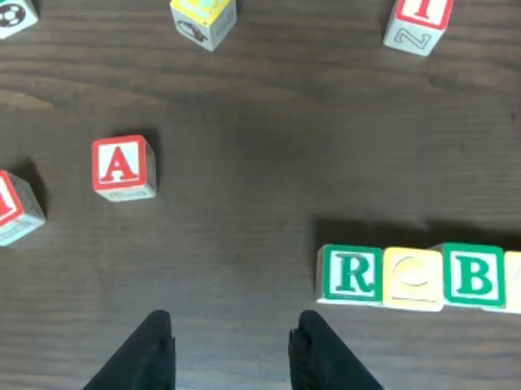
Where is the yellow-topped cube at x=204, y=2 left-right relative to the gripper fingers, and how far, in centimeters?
For the yellow-topped cube at x=204, y=2: 1.5 cm to the left.

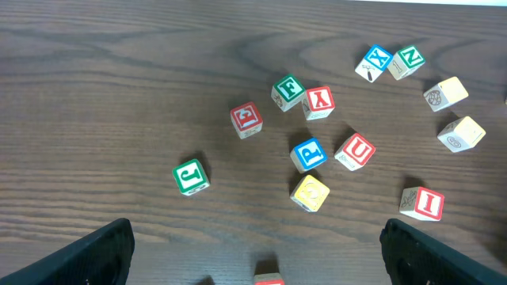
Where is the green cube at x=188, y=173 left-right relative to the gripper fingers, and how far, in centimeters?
For the green cube at x=188, y=173: 7.3 cm to the left.

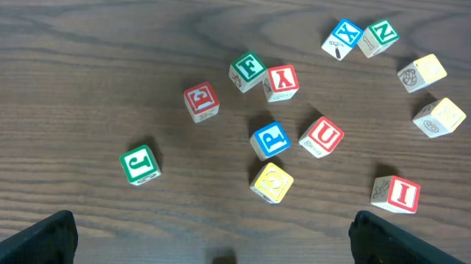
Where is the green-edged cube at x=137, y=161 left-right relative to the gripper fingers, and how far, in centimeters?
For the green-edged cube at x=137, y=161: 7.3 cm to the left.

